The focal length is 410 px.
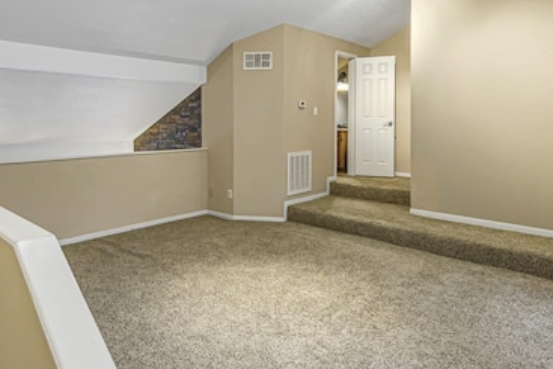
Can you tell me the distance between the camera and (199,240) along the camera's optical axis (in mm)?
4395

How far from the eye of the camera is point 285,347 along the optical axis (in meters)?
2.51

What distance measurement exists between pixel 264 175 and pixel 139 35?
224 centimetres

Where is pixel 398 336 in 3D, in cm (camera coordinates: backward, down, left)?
(-271, 88, -69)

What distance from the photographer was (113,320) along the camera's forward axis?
267cm

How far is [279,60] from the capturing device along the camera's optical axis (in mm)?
4871

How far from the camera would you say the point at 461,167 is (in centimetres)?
461

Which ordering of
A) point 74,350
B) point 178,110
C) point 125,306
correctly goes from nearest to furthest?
1. point 74,350
2. point 125,306
3. point 178,110

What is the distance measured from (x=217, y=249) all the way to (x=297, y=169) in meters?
1.69

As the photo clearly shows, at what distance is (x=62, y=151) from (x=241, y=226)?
7.90 feet

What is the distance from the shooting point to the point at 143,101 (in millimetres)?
4690

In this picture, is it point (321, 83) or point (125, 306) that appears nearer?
point (125, 306)

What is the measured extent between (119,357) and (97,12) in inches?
106

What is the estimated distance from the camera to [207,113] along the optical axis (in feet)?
17.2

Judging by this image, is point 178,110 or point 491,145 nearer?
point 491,145

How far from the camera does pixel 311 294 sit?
3236 mm

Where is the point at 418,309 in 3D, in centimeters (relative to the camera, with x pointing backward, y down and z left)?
(-308, 82, -92)

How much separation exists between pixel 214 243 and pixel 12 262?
3.17 meters

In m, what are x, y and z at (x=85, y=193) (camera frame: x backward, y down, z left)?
(-4.12, 0.10, 2.02)

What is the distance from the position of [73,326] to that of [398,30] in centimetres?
645

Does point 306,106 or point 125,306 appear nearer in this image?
point 125,306

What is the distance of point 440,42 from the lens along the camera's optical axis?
4547 mm

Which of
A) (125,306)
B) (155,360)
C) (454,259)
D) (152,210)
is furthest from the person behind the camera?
(152,210)
